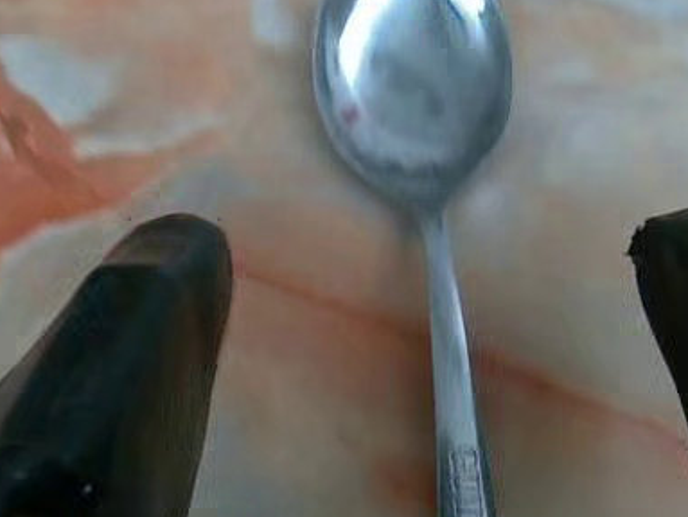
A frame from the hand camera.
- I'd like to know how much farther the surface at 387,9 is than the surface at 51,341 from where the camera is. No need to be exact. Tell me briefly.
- by 3 inches
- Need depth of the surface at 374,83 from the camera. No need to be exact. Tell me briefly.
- About 6 inches.
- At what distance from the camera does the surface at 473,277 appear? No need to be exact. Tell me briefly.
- 5 inches from the camera.
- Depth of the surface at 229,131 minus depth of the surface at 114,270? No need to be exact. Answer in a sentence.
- The surface at 229,131 is 3 inches farther back.
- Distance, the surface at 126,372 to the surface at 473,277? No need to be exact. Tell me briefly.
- About 3 inches apart.
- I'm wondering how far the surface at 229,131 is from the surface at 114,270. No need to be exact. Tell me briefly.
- Approximately 3 inches.
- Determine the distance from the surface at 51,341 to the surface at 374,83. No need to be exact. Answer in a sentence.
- It comes to 4 inches.
